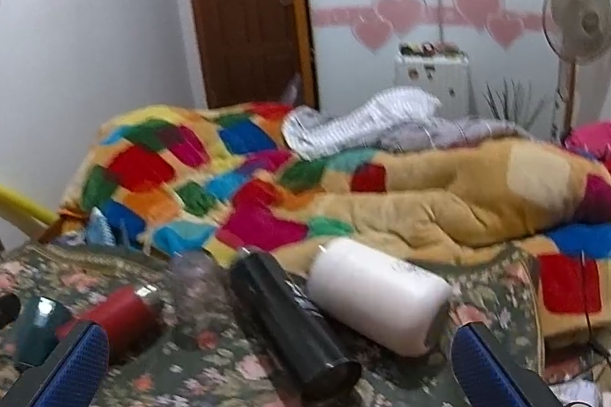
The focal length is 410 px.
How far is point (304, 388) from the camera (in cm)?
31.0
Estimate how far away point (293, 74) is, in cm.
276.9
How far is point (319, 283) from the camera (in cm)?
40.0
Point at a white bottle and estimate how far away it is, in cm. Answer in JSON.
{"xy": [386, 298], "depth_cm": 35.1}
